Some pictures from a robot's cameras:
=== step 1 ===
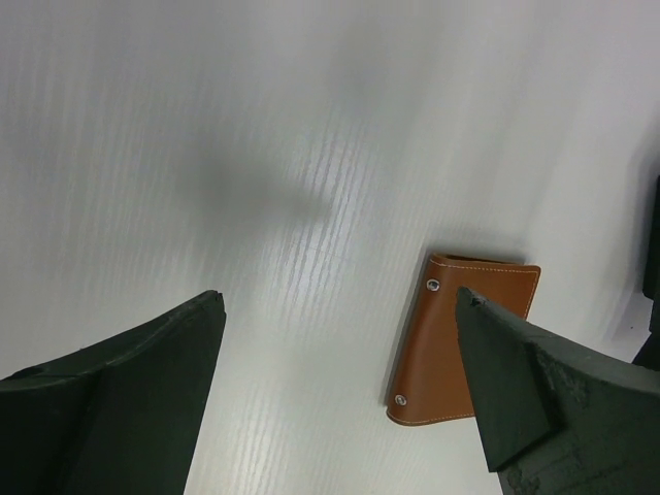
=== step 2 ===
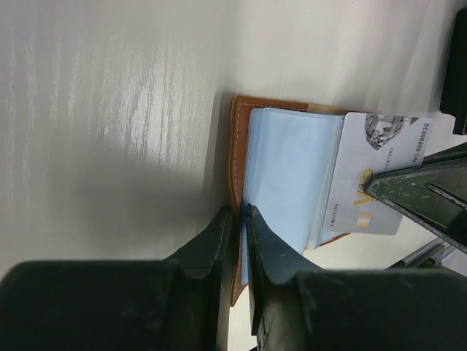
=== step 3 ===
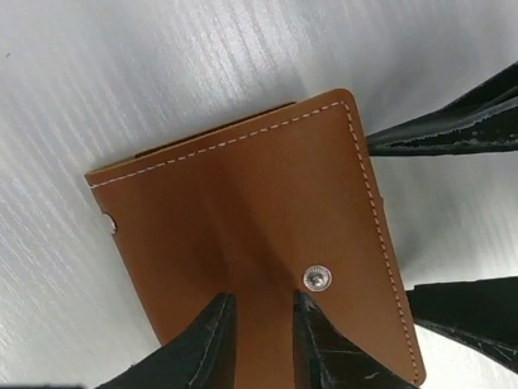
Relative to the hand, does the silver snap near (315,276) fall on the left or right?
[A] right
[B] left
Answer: [A] right
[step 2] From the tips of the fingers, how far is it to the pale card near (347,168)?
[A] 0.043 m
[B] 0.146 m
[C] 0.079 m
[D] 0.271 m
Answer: [C] 0.079 m
